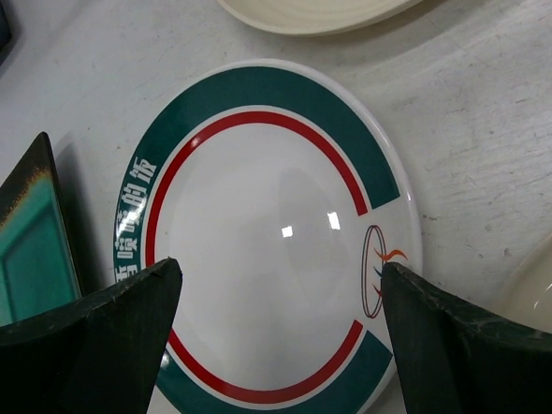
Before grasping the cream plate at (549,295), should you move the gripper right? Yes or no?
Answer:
yes
